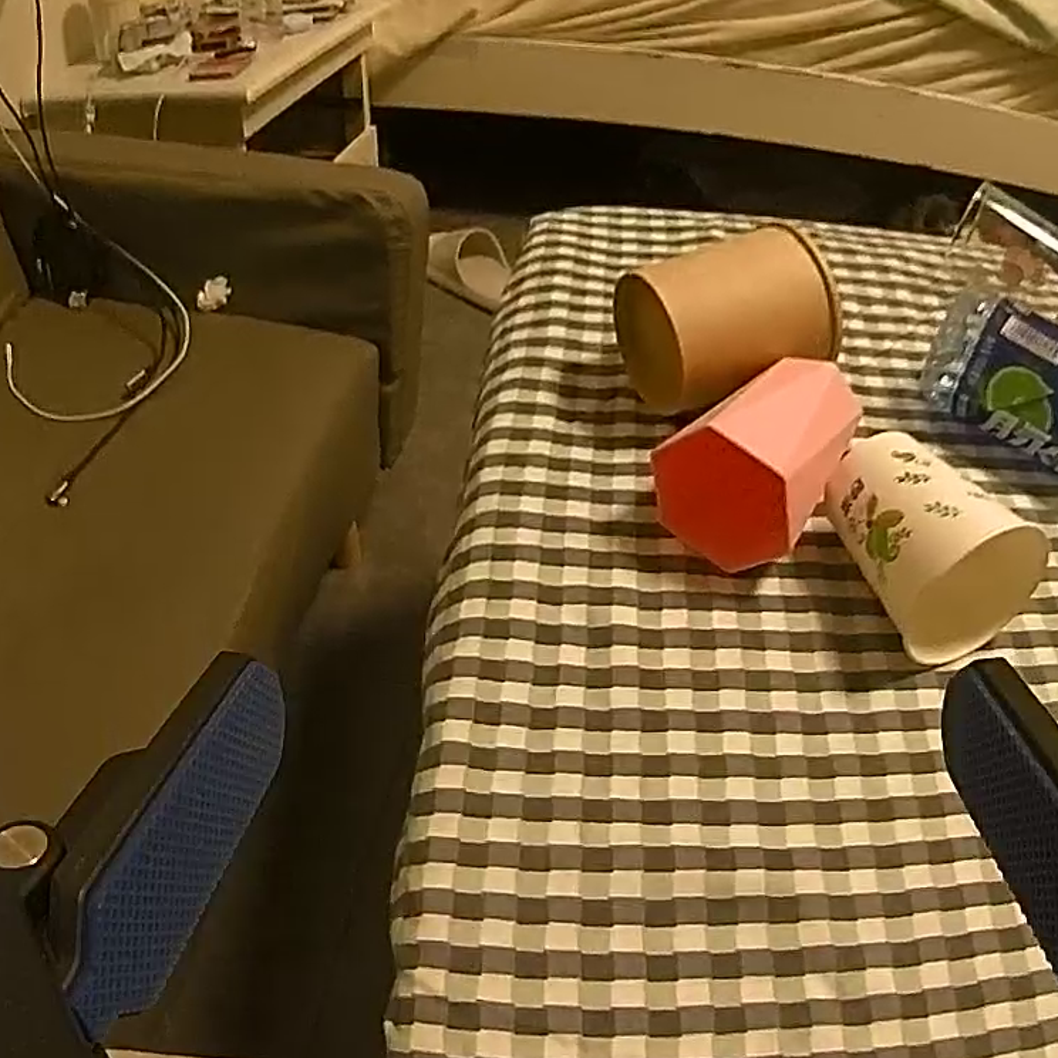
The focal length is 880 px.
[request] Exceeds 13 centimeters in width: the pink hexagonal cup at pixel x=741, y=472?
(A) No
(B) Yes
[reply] A
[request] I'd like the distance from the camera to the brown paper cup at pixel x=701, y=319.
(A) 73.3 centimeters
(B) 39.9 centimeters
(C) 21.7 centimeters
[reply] B
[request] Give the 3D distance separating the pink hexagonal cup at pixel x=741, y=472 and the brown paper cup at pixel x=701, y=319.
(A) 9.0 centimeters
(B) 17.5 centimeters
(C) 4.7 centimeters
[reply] A
